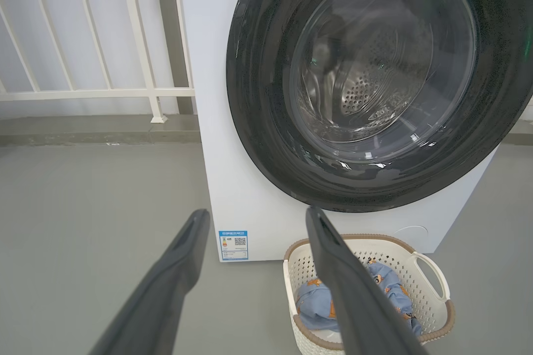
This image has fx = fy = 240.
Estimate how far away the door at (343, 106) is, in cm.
37.5
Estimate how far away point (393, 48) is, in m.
0.390
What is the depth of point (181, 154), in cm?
109.6
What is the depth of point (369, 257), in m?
0.554
